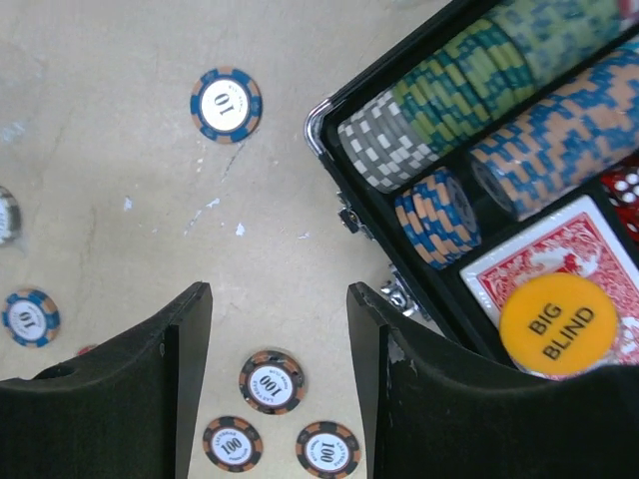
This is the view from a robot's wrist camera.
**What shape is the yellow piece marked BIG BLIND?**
It is a flat, round disc.

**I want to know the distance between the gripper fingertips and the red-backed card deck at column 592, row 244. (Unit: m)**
0.149m

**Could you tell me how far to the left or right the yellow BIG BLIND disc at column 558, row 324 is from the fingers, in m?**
0.126m right

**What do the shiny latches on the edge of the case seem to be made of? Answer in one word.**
Metal

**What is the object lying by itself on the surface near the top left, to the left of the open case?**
It is a blue and orange poker chip with the number 10 on it.

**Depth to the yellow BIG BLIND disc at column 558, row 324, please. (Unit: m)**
0.195m

